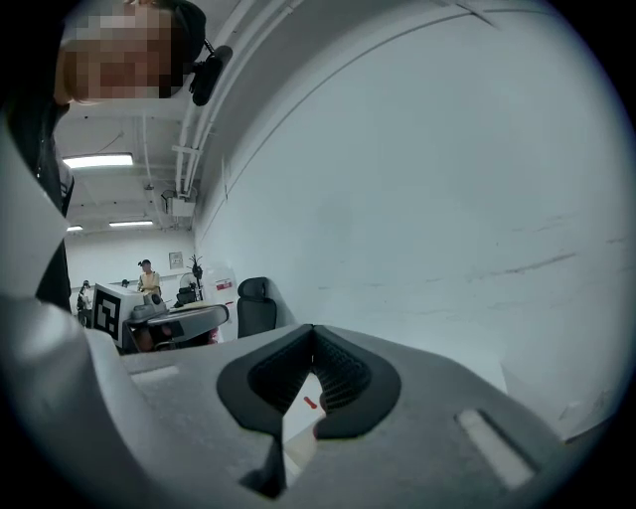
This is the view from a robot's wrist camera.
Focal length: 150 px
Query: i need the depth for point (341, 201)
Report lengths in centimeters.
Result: Approximately 60.6 centimeters.
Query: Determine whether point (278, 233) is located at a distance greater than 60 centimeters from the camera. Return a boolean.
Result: True
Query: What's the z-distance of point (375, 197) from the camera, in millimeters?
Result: Approximately 511 millimeters.
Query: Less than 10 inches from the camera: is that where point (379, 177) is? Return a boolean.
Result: False
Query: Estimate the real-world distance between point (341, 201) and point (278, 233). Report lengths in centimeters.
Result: Approximately 46.6 centimeters.
